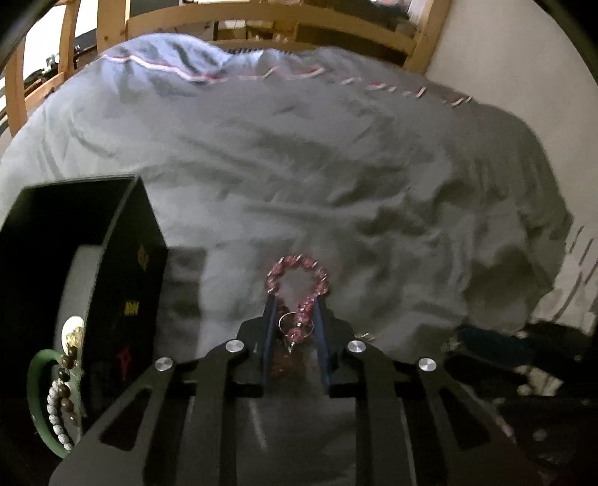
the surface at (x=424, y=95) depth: 377 mm
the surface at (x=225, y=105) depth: 227 mm
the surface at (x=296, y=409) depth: 97 mm
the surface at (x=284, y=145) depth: 198 mm
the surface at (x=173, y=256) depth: 133 mm
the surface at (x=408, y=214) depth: 180 mm
